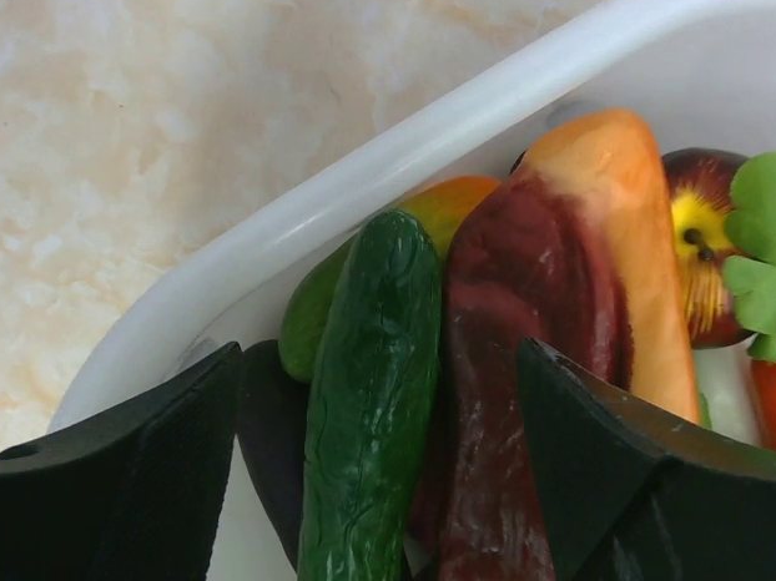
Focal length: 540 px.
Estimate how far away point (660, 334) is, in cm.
16.4
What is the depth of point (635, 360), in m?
0.166
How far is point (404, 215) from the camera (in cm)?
17.0
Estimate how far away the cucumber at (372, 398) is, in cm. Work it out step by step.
Actual span ≈ 4.1 cm
Edges: (311, 388), (431, 409)
Span in the image = √((431 − 311)² + (409 − 388)²) = 122 px
Depth = focal length × actual span ÷ span in the image = 540 × 4.1 ÷ 122 = 18.1 cm
